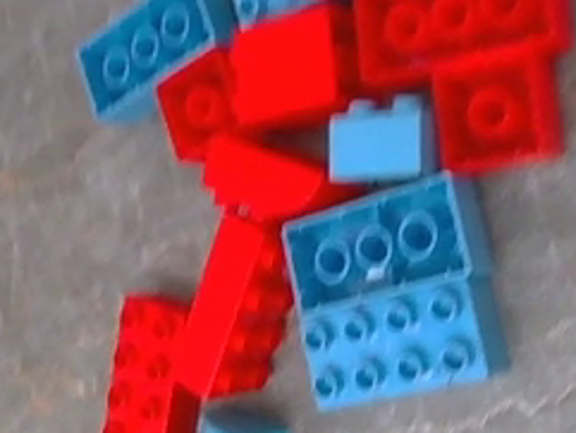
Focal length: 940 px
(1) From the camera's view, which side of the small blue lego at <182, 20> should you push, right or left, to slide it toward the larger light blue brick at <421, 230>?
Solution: left
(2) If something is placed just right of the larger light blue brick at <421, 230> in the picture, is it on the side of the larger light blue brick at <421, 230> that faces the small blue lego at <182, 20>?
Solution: no
